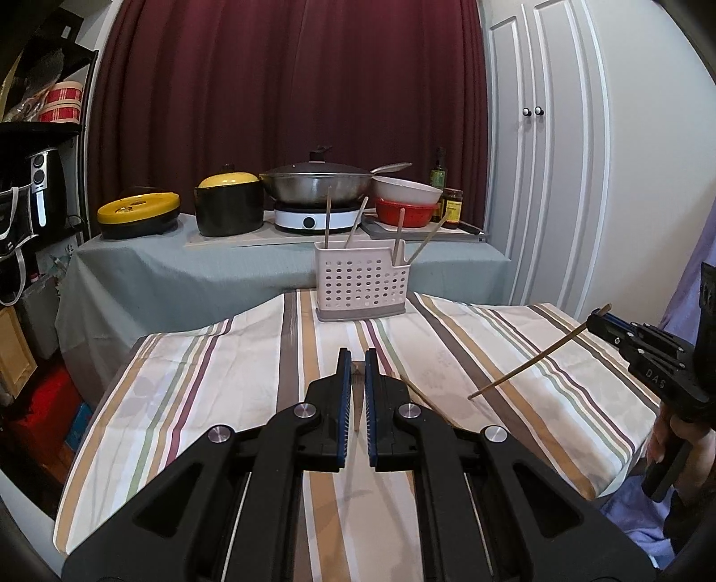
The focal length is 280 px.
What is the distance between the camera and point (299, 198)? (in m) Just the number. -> 0.653
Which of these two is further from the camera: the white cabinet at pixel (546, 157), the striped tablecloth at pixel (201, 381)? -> white cabinet
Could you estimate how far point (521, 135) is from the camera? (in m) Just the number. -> 0.843
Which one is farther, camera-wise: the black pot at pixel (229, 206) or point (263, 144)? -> point (263, 144)
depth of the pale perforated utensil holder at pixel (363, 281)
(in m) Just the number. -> 0.526
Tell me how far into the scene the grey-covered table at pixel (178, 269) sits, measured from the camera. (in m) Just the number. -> 0.564
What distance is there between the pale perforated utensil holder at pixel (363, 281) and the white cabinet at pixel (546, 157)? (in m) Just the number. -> 0.848
